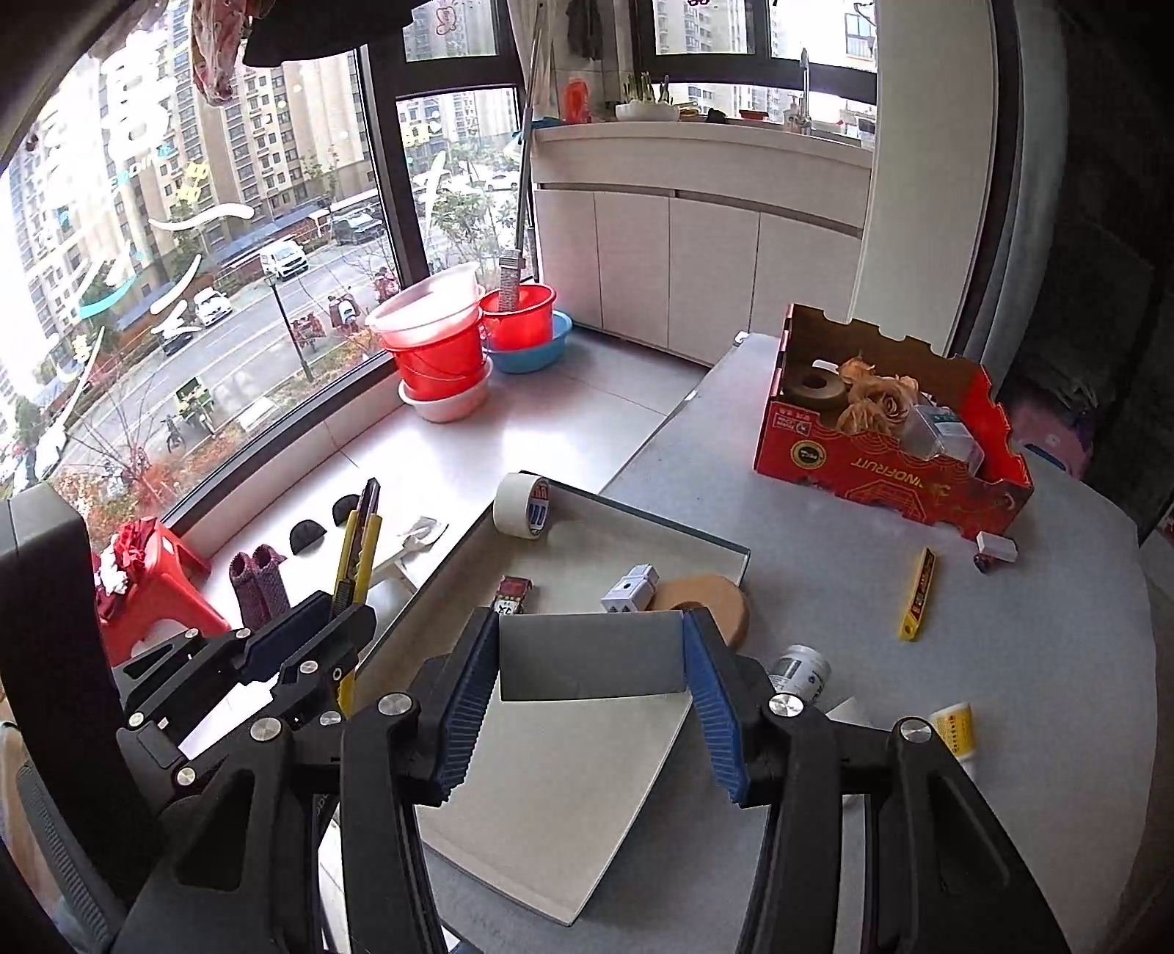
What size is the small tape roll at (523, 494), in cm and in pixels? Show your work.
Real span ≈ 5.0 cm
Edges: (517, 537), (525, 474)
Span in pixels = √((525 − 517)² + (537 − 474)²) = 64 px
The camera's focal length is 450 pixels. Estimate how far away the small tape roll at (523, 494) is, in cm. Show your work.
Depth = focal length × real span ÷ span in pixels = 450 × 5.0 ÷ 64 = 35.2 cm
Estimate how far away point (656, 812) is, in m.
0.233
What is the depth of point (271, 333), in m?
1.100
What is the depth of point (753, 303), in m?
1.162
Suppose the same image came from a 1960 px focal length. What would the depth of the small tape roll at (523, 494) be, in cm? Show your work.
Depth = focal length × real span ÷ span in pixels = 1960 × 5.0 ÷ 64 = 153.1 cm
